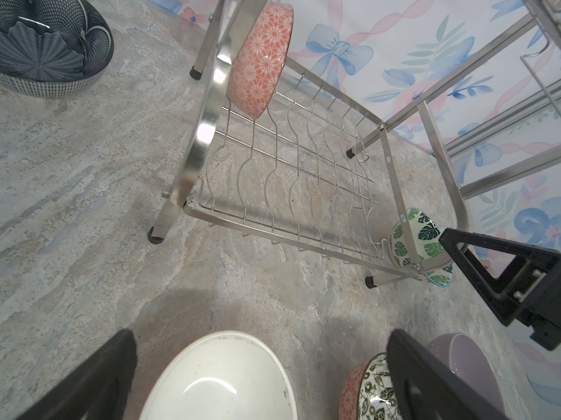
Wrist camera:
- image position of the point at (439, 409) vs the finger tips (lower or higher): lower
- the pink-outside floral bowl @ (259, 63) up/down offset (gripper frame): up by 3 in
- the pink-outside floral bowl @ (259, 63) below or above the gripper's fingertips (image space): above
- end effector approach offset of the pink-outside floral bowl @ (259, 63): 8 in
